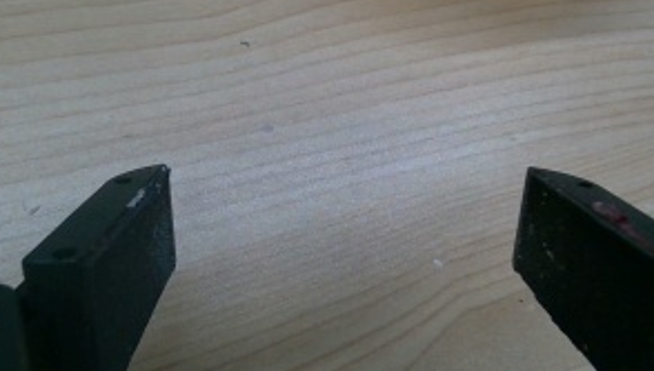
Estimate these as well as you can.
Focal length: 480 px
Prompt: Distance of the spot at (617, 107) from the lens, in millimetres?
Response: About 171 millimetres

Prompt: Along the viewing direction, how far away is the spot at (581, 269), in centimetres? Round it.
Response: About 8 centimetres

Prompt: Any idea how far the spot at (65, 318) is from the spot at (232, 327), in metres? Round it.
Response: About 0.05 metres

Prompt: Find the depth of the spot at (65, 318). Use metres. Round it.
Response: About 0.06 metres

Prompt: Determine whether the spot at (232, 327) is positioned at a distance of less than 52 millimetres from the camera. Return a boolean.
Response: False

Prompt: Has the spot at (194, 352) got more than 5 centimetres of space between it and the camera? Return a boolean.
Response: True

